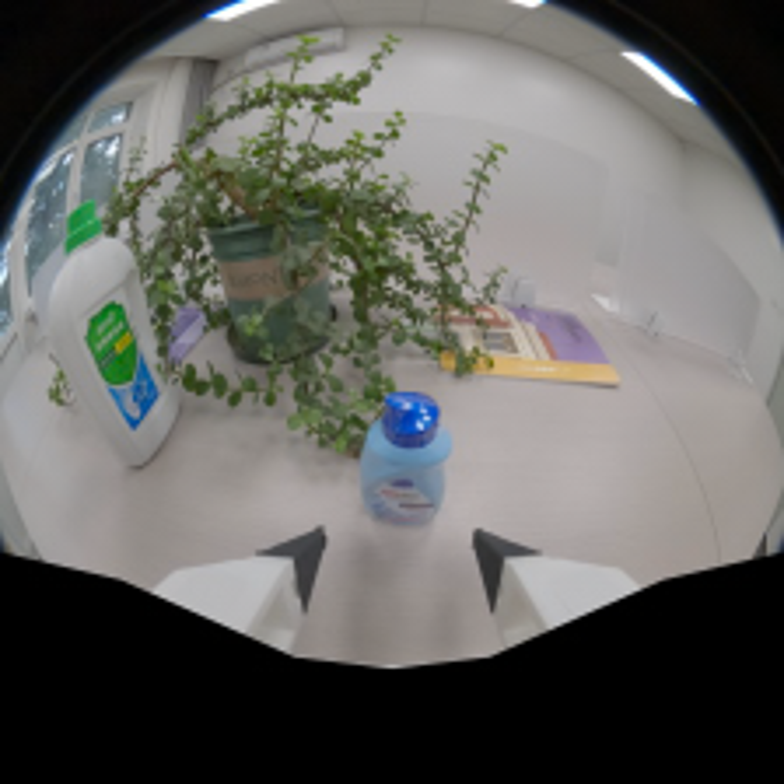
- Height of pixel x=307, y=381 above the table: 0.051 meters
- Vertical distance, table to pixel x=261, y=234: 0.160 meters
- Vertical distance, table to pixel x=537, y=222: 0.161 meters
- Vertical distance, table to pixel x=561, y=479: 0.000 meters
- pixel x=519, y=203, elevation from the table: 0.185 meters
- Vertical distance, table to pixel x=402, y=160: 0.230 meters
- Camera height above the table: 0.209 meters
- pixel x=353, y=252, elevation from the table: 0.126 meters
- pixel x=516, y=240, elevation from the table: 0.123 meters
